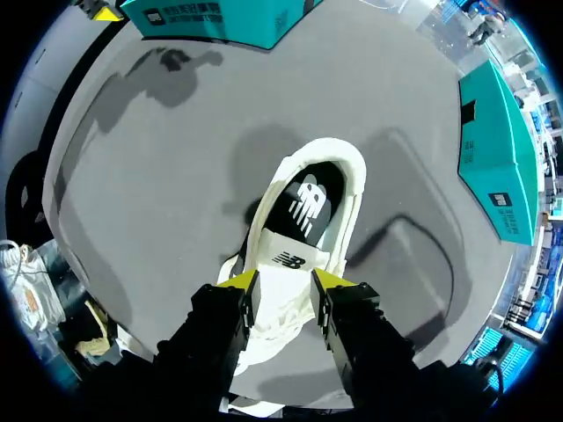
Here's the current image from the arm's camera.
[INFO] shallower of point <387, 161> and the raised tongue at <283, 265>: the raised tongue at <283, 265>
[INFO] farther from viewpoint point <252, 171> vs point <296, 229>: point <252, 171>
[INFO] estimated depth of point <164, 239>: 0.221 metres
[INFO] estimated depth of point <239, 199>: 0.226 metres
